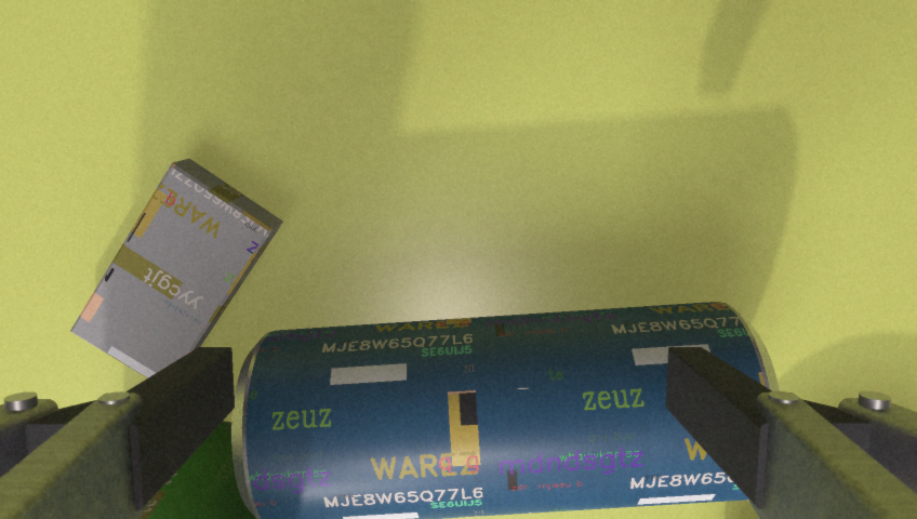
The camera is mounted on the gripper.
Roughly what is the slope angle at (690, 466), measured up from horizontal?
7 deg
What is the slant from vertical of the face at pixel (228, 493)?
0 deg
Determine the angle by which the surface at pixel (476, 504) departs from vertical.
61 deg
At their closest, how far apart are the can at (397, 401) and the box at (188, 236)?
16 millimeters
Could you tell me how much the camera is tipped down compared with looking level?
76 deg
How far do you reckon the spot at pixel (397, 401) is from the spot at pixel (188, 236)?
77 millimeters
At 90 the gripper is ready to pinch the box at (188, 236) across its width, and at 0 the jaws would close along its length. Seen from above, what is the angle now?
54 deg
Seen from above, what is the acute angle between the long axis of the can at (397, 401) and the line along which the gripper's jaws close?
4 deg
